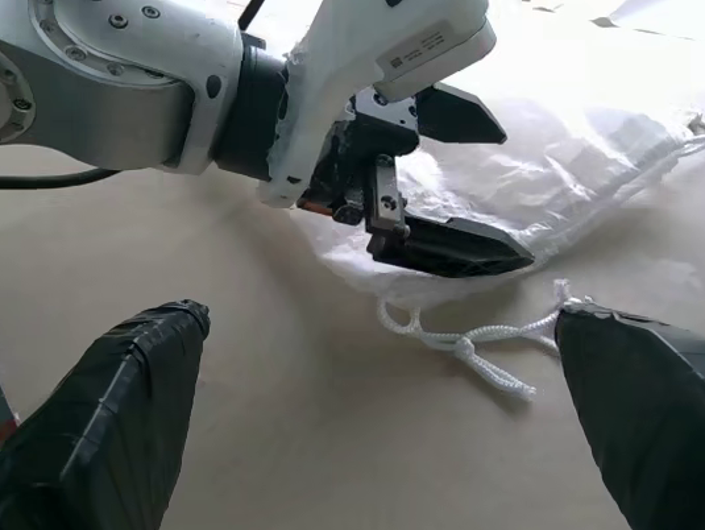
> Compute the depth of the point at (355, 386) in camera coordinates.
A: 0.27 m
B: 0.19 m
B: 0.19 m
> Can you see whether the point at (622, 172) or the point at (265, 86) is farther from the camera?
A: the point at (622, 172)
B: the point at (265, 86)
A: the point at (622, 172)
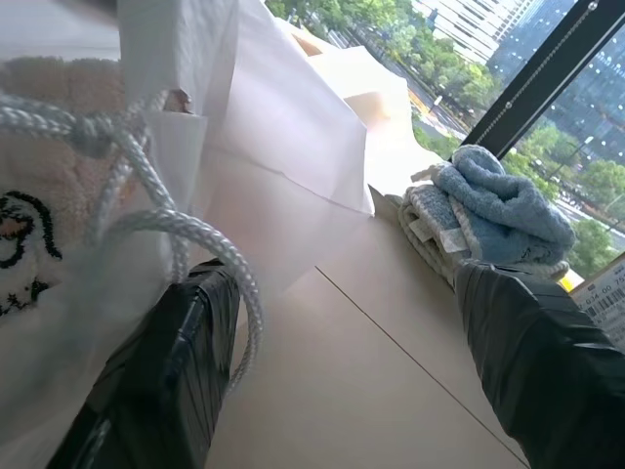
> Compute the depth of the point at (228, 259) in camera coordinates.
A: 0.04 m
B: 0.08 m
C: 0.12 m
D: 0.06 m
B: 0.08 m
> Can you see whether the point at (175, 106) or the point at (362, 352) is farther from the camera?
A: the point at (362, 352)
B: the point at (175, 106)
A: the point at (362, 352)
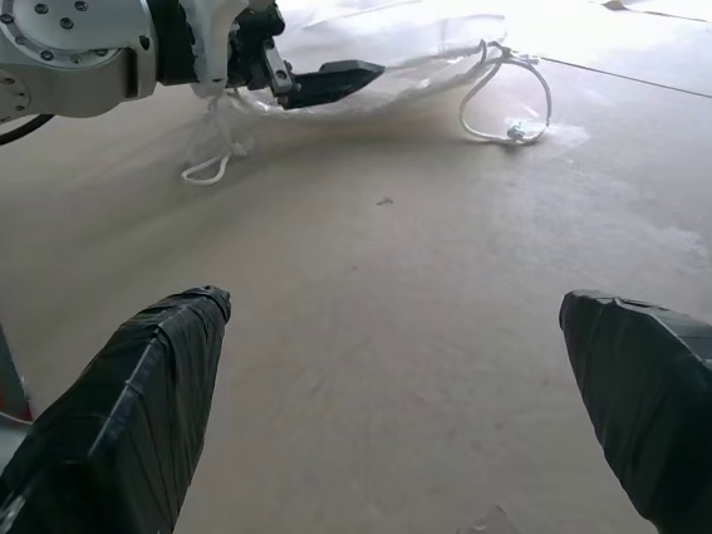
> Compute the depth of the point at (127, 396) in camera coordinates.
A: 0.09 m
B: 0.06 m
B: 0.06 m
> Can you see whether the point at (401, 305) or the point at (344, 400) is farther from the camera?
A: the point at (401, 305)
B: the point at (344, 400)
A: the point at (401, 305)
